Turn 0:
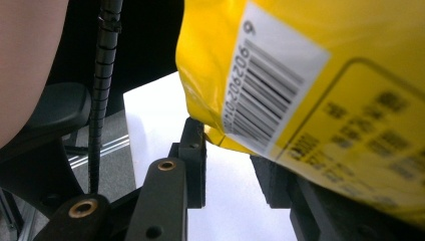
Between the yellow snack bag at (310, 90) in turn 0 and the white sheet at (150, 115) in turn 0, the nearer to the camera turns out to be the yellow snack bag.
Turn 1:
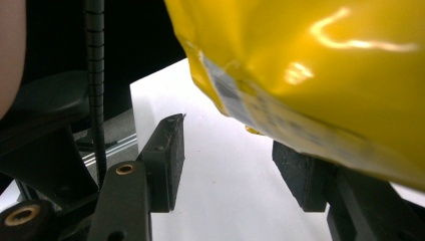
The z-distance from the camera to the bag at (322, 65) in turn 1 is 1.5 inches.
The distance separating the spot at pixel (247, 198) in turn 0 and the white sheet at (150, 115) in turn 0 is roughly 7.4 inches.
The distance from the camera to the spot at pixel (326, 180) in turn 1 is 2.9 inches.
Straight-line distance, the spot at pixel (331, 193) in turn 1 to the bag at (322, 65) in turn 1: 2.0 inches.
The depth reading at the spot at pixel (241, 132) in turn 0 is 2.8 inches.
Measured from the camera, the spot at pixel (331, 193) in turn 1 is 2.8 inches away.
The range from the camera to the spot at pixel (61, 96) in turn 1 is 8.6 inches.
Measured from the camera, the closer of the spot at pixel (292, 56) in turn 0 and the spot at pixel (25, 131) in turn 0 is the spot at pixel (292, 56) in turn 0.
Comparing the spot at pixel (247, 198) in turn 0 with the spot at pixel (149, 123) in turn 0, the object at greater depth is the spot at pixel (149, 123) in turn 0.
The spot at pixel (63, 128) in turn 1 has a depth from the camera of 10.0 inches.
